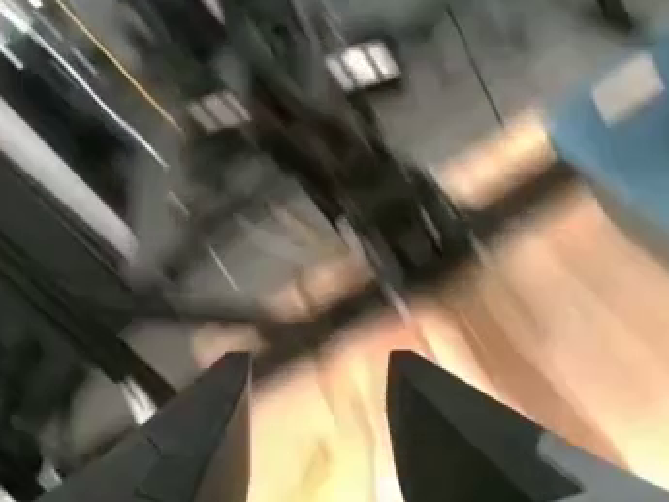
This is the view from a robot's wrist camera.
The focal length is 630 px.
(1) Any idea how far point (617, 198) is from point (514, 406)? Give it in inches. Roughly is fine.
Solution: 7 inches
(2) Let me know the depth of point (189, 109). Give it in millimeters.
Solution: 508 millimeters
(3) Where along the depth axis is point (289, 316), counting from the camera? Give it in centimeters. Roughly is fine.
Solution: 73 centimeters
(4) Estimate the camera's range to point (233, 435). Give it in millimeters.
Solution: 78 millimeters
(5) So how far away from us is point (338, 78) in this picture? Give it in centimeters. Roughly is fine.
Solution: 49 centimeters
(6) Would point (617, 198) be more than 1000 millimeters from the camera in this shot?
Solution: No
